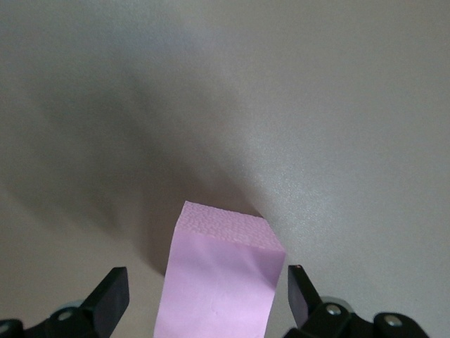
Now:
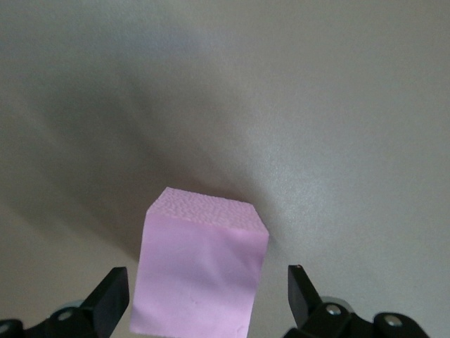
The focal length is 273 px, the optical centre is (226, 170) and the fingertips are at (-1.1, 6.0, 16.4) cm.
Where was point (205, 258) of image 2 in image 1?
[226, 272]
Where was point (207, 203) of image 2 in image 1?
[225, 218]
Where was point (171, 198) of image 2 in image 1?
[193, 213]
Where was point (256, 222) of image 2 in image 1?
[273, 238]
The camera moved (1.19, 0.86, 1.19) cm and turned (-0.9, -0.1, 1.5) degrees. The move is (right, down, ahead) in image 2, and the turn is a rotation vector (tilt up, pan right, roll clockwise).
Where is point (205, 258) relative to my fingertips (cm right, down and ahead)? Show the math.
Same point in image 1: (226, 272)
Lens distortion: small
With the camera's turn undone = (226, 272) rotated by (0.9, 0.1, -1.5) degrees = (229, 267)
Parallax in x = 229 - 205 = 24 px
Pixels from centre = 229 - 226 = 3 px
Depth = (focal length × move right - pixels from centre × move ahead) / parallax = (273 × 1.19 - 3 × 1.19) / 24 = (324.87 - 3.57) / 24 = 321.3 / 24 = 13.4 cm
Right of the camera = (x - centre x) × depth / focal length = (205 - 226) × 13.4 / 273 = -1.0 cm
Down from the camera = (y - centre y) × depth / focal length = (258 - 170) × 13.4 / 273 = 4.3 cm
From the fingertips = (right, down, depth) - fingertips = (-1.0, 4.3, 13.4) - (-1.1, 6.0, 16.4) = (0.1, -1.7, -3.0) cm
Would the fingertips close on that exact spot? no
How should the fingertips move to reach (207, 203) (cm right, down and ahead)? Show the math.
Same point in image 1: (225, 218)
Lens distortion: small
With the camera's turn undone = (225, 218) rotated by (0.9, 0.1, -1.5) degrees = (227, 214)
Parallax in x = 227 - 207 = 20 px
Pixels from centre = 227 - 226 = 1 px
Depth = (focal length × move right - pixels from centre × move ahead) / parallax = (273 × 1.19 - 1 × 1.19) / 20 = (324.87 - 1.19) / 20 = 323.68 / 20 = 16.2 cm
Right of the camera = (x - centre x) × depth / focal length = (207 - 226) × 16.2 / 273 = -1.1 cm
Down from the camera = (y - centre y) × depth / focal length = (203 - 170) × 16.2 / 273 = 2.0 cm
From the fingertips = (right, down, depth) - fingertips = (-1.1, 2.0, 16.2) - (-1.1, 6.0, 16.4) = (0.0, -4.0, -0.2) cm
Would the fingertips close on that exact spot? no
